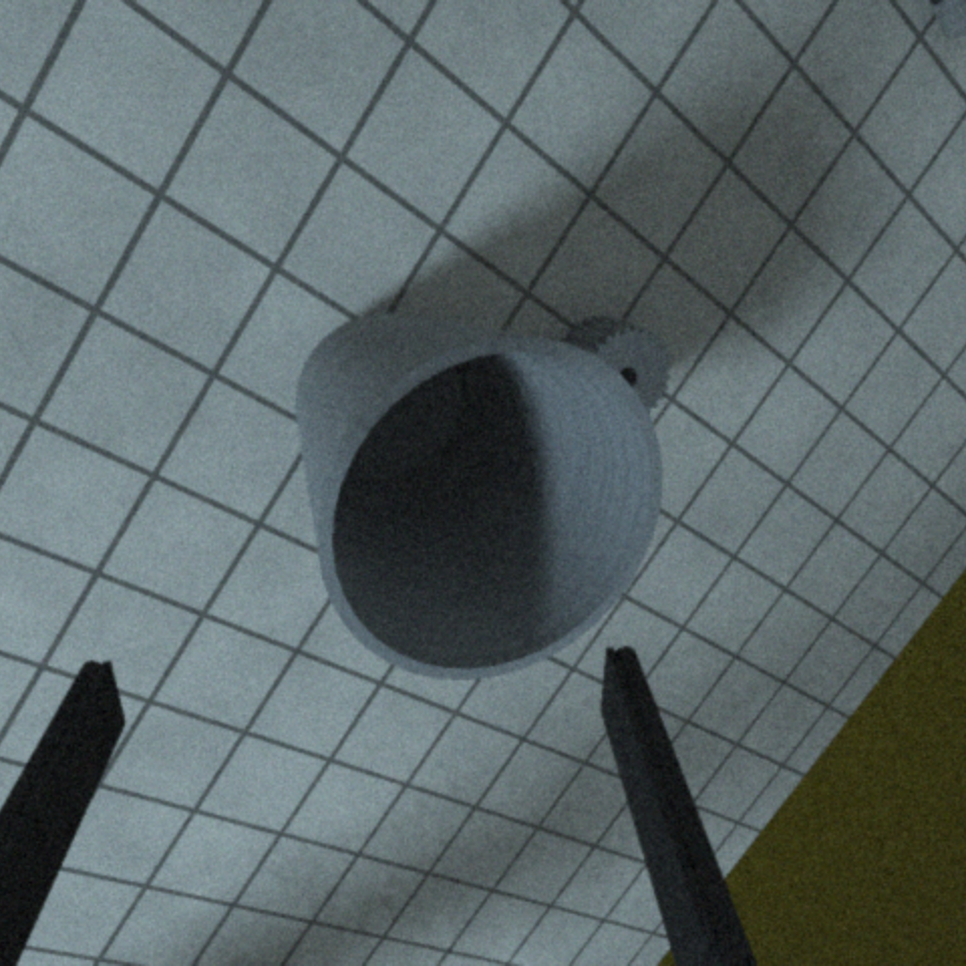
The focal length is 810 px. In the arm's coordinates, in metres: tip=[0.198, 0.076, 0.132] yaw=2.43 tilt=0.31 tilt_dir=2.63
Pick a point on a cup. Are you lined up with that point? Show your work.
Cup: pixel (471, 490)
Spot straight below the gripper: (245, 409)
Gap right in the image ≈ 0.061 m
Gap up in the image ≈ -0.024 m
Image right, in the arm's axes = (cos(yaw), sin(yaw)) = (cos(2.43), sin(2.43)) = (-0.757, 0.653)
Image up, in the arm's axes = (-sin(yaw), cos(yaw)) = (-0.653, -0.757)
Move = gap right · image right + gap up · image up = 0.061 · (-0.757, 0.653) + (-0.024) · (-0.653, -0.757) = (-0.031, 0.058) m
Goal = tip + move = (0.198, 0.076) + (-0.031, 0.058) = (0.167, 0.134) m
Length of the move = √((-0.031)² + 0.058²) = 0.066 m
Lined up (within 0.02 m)? 0.066 ≥ 0.02, so no
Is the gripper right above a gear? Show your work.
Gear: pixel (626, 355)
Spot straight below the gripper: (245, 409)
Gap right in the image ≈ 0.117 m
Gap up in the image ≈ 0.010 m
Image right, in the arm's axes = (cos(yaw), sin(yaw)) = (cos(2.43), sin(2.43)) = (-0.757, 0.653)
Image up, in the arm's axes = (-sin(yaw), cos(yaw)) = (-0.653, -0.757)
Move = gap right · image right + gap up · image up = 0.117 · (-0.757, 0.653) + 0.010 · (-0.653, -0.757) = (-0.095, 0.069) m
Goal = tip + move = (0.198, 0.076) + (-0.095, 0.069) = (0.103, 0.145) m
Length of the move = √((-0.095)² + 0.069²) = 0.117 m
Lined up (within 0.02 m)? 0.117 ≥ 0.02, so no
